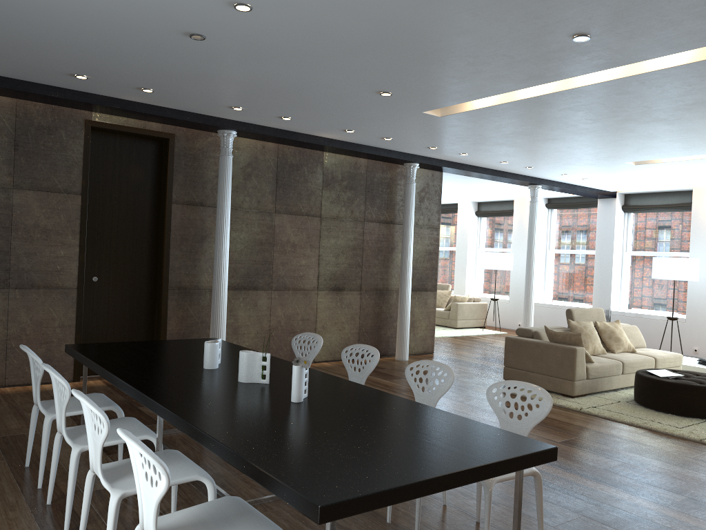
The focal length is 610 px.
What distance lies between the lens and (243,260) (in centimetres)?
770

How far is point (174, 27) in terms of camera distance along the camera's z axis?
421cm

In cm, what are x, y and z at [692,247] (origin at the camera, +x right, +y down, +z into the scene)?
(603, -31, 1086)

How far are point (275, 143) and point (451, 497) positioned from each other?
527 centimetres

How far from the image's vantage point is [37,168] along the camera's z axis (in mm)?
6257

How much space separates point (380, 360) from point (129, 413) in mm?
4191

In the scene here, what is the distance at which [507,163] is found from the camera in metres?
9.10

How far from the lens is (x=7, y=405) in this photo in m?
5.50

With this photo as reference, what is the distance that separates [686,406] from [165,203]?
602cm

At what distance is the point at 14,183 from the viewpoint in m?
6.14

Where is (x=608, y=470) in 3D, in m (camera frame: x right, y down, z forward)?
(1.88, 1.51, 4.50)

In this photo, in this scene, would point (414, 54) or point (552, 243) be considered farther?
point (552, 243)

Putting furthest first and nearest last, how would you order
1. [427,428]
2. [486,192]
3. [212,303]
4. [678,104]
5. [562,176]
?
1. [486,192]
2. [562,176]
3. [212,303]
4. [678,104]
5. [427,428]

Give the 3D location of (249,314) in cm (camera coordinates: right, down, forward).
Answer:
(-131, 63, 778)

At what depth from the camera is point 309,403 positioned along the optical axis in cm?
309

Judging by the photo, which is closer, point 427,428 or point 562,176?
point 427,428

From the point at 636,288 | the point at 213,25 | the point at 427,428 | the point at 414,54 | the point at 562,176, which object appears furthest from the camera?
the point at 636,288

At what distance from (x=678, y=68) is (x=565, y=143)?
117 inches

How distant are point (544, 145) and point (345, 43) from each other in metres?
4.16

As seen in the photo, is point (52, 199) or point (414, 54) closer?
point (414, 54)

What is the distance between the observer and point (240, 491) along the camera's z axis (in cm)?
378

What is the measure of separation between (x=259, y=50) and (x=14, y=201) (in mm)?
3256

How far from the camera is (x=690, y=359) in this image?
9.25 m
